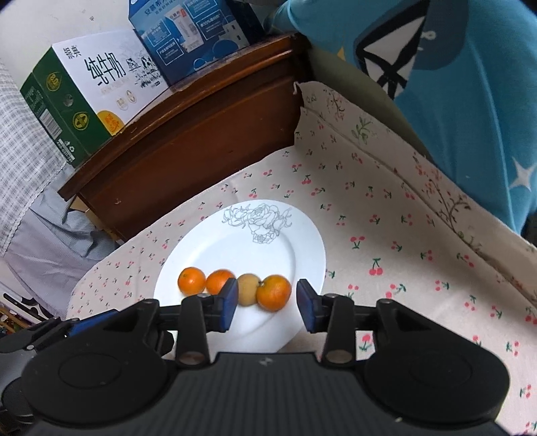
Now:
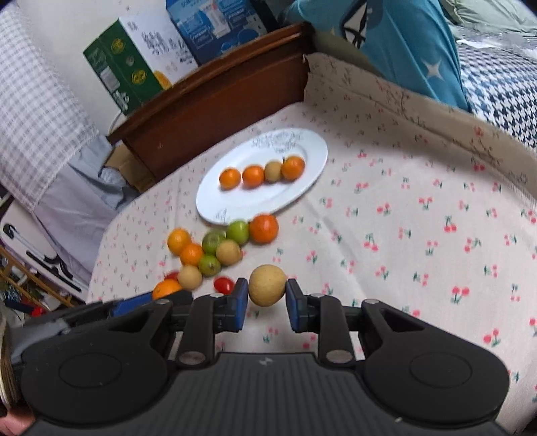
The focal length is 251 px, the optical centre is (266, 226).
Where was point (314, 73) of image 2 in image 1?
[310, 109]
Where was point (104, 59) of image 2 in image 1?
[41, 99]
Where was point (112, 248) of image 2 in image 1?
hidden
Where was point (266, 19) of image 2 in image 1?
[249, 26]
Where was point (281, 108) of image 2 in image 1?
[266, 156]
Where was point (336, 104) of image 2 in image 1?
[339, 161]
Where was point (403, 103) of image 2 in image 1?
[455, 210]
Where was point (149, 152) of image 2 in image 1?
[107, 208]
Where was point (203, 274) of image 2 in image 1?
hidden
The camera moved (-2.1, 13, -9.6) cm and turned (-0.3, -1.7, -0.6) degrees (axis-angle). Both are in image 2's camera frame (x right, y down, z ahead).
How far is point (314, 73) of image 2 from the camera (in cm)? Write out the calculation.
Same point in image 1: (310, 109)
Lens distortion: too large to triangulate
Depth ≈ 40.8 cm
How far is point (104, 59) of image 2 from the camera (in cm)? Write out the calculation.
Same point in image 1: (41, 99)
Lens distortion: too large to triangulate
Depth ≈ 33.8 cm
